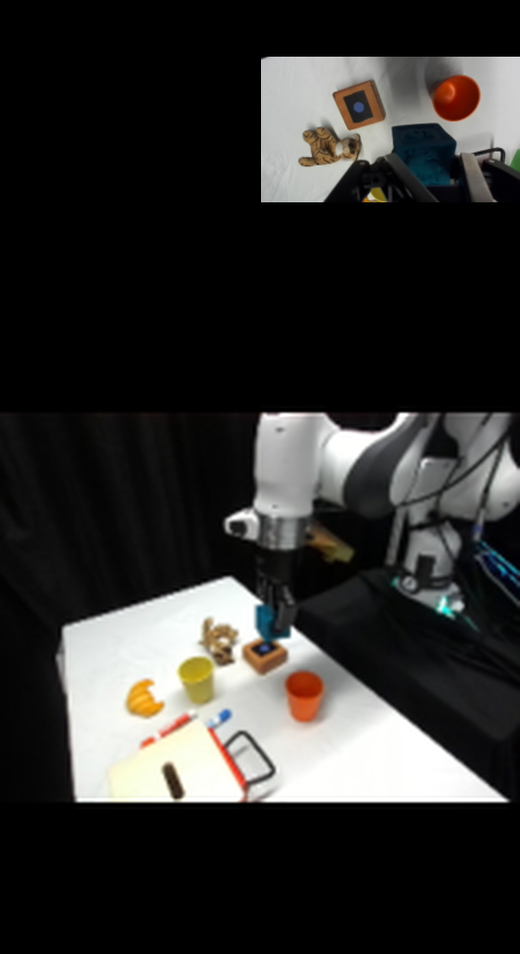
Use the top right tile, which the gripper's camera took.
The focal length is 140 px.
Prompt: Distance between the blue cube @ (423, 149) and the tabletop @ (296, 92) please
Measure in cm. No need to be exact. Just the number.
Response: 34

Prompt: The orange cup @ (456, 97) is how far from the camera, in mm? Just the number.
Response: 298

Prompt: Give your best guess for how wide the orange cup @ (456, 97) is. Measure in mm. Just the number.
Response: 87

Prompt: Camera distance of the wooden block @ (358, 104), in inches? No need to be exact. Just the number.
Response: 11

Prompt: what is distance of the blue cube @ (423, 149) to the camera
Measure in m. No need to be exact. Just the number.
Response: 0.12

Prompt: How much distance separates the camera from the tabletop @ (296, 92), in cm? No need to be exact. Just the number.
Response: 33

